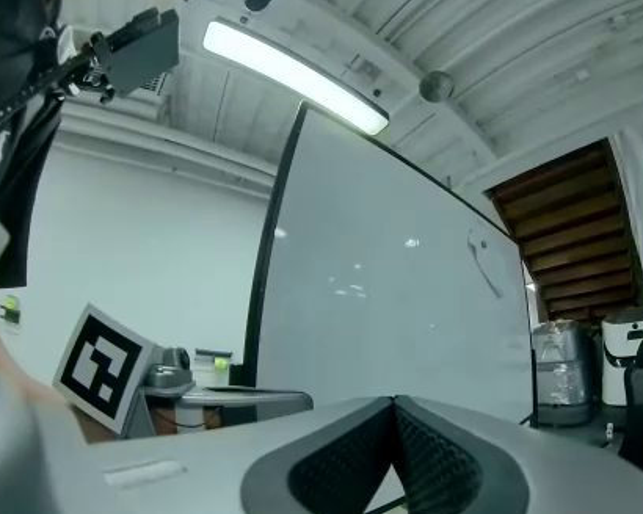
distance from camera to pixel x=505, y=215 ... 1.92m
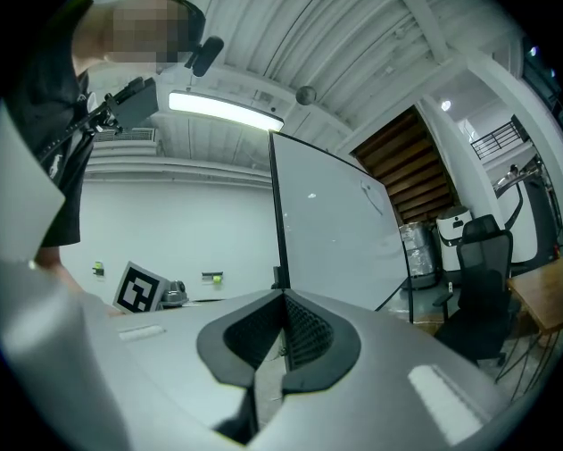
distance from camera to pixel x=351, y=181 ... 0.71m
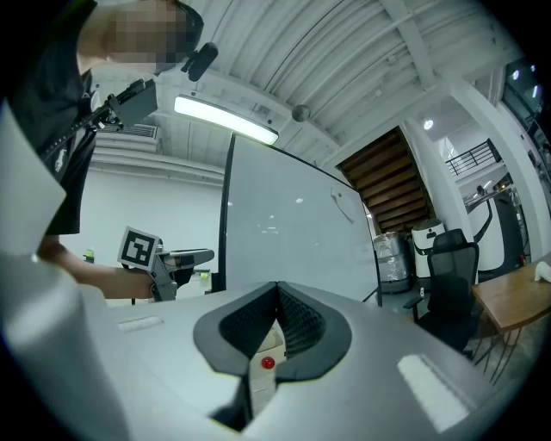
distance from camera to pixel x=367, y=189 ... 2.25m
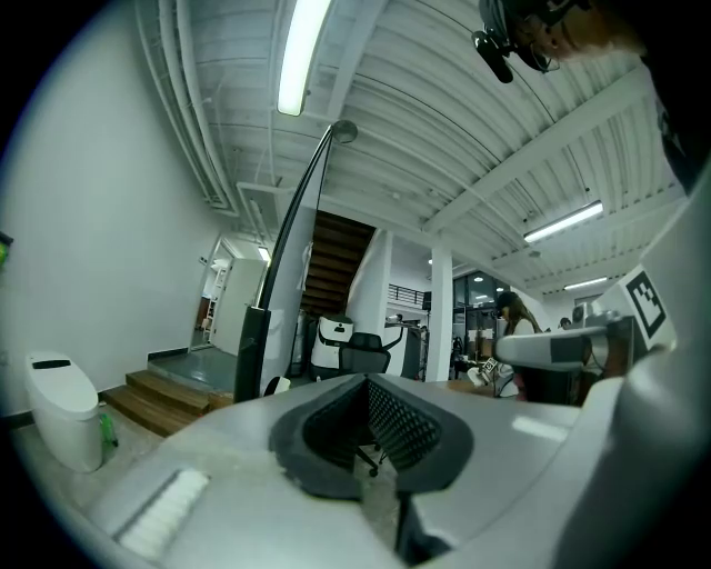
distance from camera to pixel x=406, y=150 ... 1.18m
